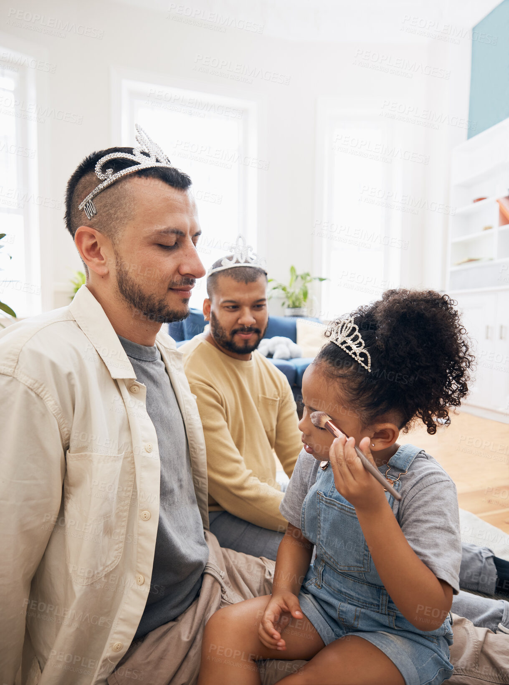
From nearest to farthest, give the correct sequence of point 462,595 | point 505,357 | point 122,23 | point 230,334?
point 462,595 → point 230,334 → point 505,357 → point 122,23

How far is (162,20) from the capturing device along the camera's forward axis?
5.11m

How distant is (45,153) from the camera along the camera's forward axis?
15.0 ft

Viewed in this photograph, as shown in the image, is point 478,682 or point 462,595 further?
point 462,595

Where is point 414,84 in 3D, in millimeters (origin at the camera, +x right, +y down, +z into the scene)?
(2099, -3384, 5805)

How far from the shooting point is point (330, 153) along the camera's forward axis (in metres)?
5.88

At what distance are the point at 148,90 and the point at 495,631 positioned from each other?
5.75 meters

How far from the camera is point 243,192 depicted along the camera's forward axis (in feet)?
18.9

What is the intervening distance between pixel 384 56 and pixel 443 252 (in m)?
2.65

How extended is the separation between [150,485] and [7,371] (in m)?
0.33

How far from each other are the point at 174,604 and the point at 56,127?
200 inches

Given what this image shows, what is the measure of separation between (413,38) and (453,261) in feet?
9.57

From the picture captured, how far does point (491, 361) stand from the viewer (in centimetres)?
437

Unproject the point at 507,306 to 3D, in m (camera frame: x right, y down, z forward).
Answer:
(2.37, -0.34, 4.16)

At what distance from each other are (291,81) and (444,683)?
6.25 meters

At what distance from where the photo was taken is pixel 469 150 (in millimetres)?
5148

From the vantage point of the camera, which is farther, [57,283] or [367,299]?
[367,299]

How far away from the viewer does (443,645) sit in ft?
2.76

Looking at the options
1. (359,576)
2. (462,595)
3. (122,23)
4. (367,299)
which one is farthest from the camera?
(367,299)

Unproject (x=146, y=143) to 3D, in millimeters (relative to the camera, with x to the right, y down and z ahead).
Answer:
(-263, -485, 1080)

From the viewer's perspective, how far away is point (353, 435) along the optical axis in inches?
34.2

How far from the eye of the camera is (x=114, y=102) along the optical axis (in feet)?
16.1

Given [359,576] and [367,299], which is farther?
[367,299]
